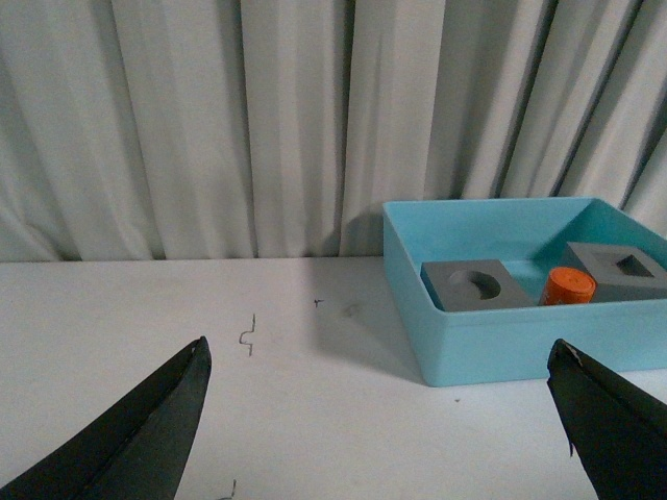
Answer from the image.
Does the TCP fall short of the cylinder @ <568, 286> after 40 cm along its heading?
No
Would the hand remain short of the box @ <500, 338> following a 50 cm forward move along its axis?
No
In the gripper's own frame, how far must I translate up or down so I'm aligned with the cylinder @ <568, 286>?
16.9 cm down
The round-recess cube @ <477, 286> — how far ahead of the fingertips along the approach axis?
~29.3 cm
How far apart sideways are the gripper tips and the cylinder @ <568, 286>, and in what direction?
23.2 cm to the right
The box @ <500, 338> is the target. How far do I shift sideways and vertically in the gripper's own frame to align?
14.3 cm to the right, 18.2 cm down
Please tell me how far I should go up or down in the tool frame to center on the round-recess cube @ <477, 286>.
18.3 cm down
